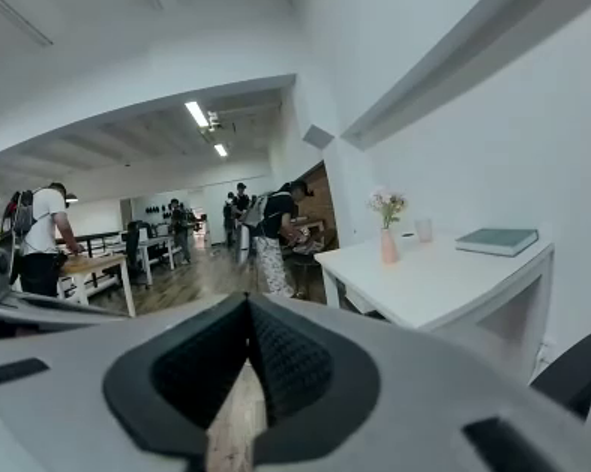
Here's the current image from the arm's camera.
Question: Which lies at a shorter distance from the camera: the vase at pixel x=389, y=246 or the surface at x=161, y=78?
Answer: the vase at pixel x=389, y=246

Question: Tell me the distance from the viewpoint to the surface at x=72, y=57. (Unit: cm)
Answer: approx. 116.6 cm

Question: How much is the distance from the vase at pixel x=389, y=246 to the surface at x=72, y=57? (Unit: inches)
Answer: approx. 129.2 in

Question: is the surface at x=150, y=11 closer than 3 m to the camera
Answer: yes

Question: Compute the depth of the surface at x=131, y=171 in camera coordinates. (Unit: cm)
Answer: approx. 438.9 cm

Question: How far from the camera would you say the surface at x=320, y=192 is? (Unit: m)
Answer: approx. 3.090 m

